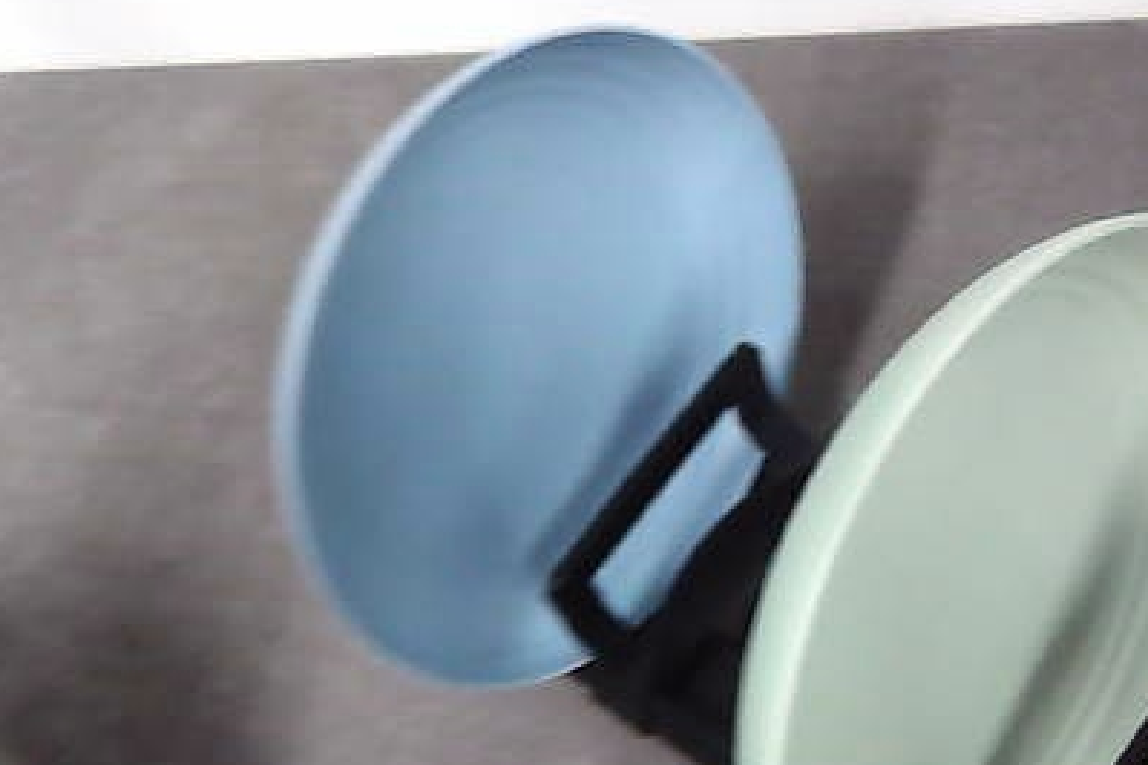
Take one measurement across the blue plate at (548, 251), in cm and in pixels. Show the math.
Physical size ≈ 19.5 cm
Edge pixels: (334, 601), (721, 69)
Size in the image = √((721 − 334)² + (601 − 69)²) = 658 px
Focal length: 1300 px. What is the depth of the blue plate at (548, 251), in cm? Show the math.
Distance from the camera = focal length × physical size / size in the image = 1300 × 19.5 / 658 = 38.5 cm
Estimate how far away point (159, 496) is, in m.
0.57
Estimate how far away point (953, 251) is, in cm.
50.1
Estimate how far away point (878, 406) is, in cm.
26.4
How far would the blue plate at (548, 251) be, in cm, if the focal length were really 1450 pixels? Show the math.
Distance from the camera = focal length × physical size / size in the image = 1450 × 19.5 / 658 = 43.0 cm
